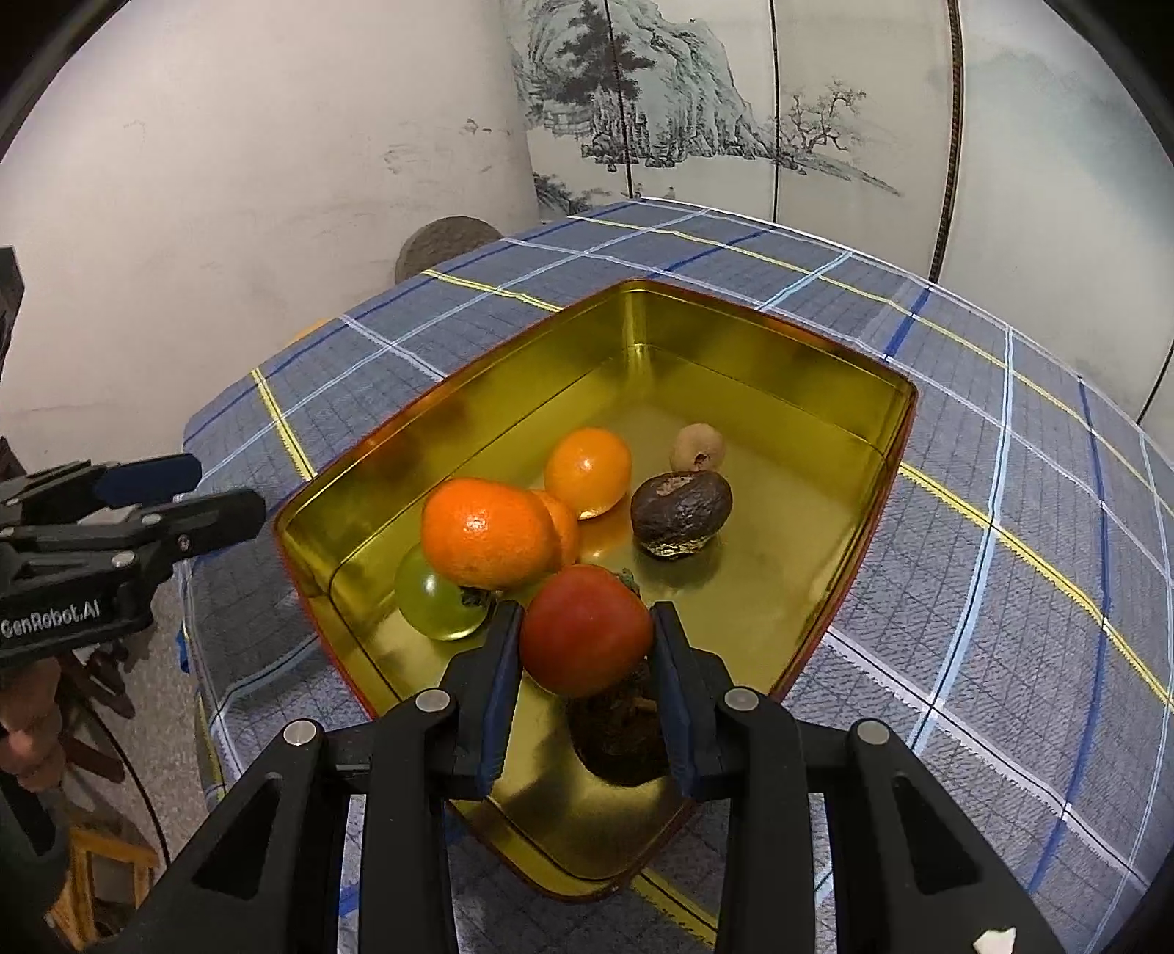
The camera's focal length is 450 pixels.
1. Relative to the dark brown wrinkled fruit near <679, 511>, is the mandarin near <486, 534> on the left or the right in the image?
Left
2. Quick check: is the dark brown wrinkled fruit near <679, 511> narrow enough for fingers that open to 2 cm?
No
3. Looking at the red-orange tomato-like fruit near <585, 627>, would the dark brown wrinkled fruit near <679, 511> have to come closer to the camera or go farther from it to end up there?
Closer
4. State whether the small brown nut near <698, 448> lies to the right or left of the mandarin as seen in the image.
Right
